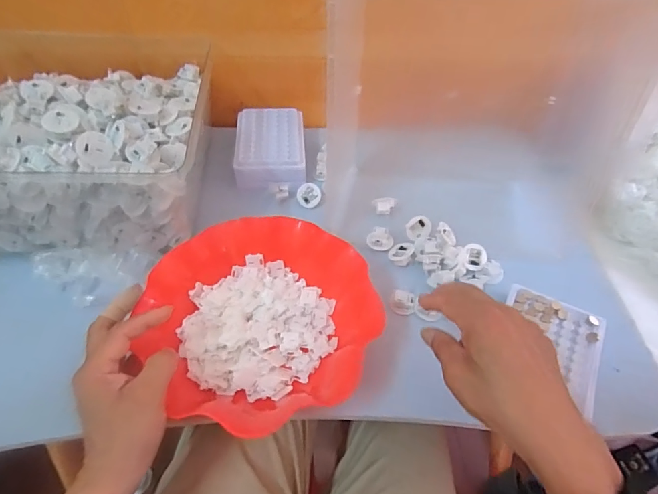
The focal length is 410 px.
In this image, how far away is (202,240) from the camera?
448 millimetres

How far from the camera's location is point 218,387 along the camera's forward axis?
39.2 cm

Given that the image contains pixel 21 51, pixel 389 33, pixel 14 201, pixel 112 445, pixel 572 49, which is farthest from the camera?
pixel 21 51

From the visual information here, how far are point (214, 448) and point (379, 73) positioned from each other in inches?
19.69

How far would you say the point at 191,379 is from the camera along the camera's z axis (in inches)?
15.02

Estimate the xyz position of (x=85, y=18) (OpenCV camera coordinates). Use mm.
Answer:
(-340, -318, 576)

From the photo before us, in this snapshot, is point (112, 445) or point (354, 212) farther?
point (354, 212)

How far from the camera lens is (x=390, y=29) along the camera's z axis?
1.777 feet

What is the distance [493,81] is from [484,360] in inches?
15.95

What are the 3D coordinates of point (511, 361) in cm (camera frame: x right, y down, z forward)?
(12.5, 7.8, 28.2)

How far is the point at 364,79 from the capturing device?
571 millimetres

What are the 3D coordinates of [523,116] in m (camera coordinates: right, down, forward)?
(0.254, -0.170, 0.540)

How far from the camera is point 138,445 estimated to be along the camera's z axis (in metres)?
0.308

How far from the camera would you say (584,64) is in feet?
1.604

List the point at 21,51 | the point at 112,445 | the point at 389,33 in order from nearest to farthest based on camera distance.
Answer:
the point at 112,445 < the point at 389,33 < the point at 21,51

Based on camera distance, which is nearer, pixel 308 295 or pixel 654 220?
pixel 308 295

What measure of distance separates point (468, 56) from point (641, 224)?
329 millimetres

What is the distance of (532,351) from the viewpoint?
0.941 feet

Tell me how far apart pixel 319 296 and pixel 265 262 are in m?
0.073

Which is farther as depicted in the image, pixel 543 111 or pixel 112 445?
pixel 543 111

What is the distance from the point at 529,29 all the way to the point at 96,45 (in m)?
0.598

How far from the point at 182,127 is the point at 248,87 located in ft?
0.729

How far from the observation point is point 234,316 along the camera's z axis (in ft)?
1.410
